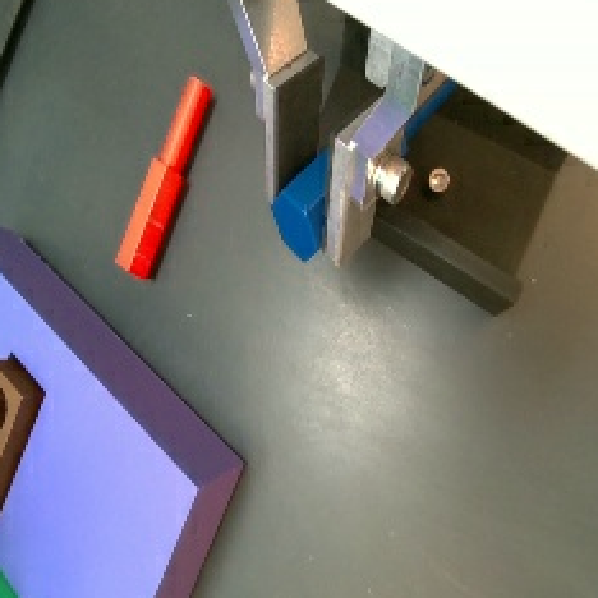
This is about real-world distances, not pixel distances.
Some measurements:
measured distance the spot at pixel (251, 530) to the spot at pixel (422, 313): 13.2 cm.
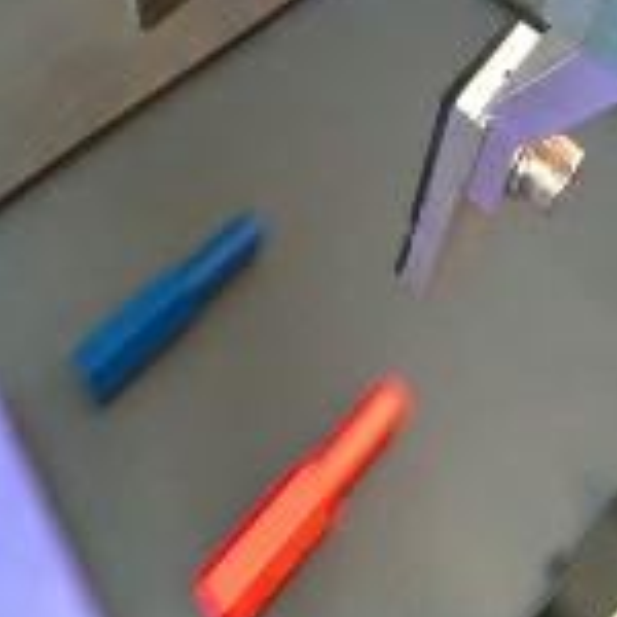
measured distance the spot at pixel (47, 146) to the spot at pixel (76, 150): 2.0 cm.
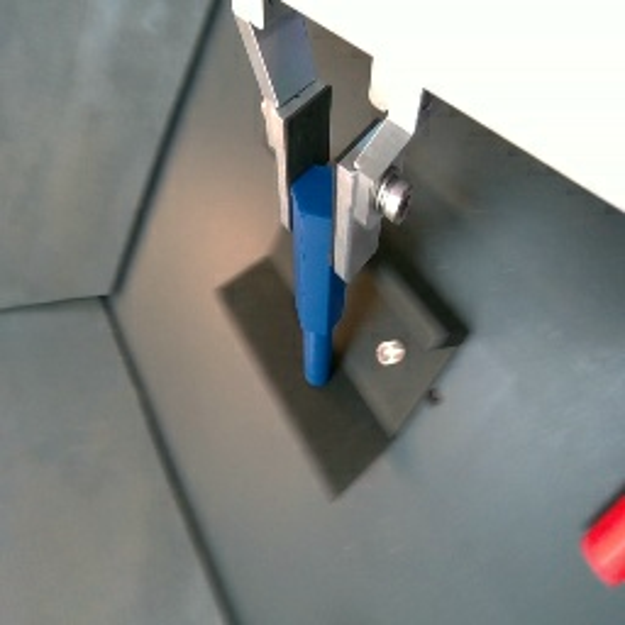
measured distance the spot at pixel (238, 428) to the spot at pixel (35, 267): 25.6 cm.
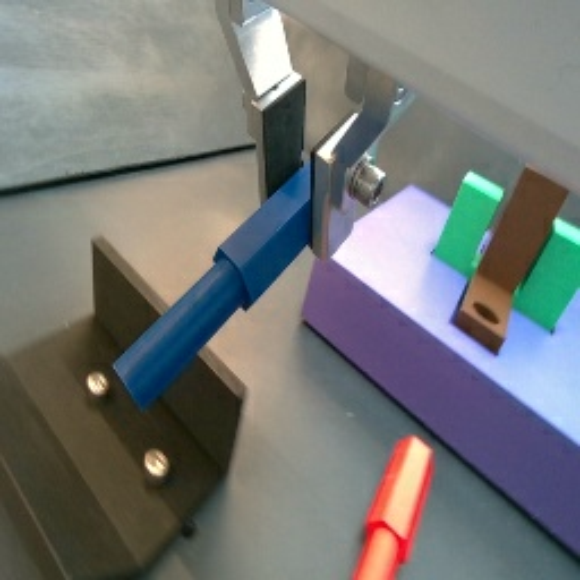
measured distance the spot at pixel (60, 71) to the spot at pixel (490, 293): 41.4 cm.
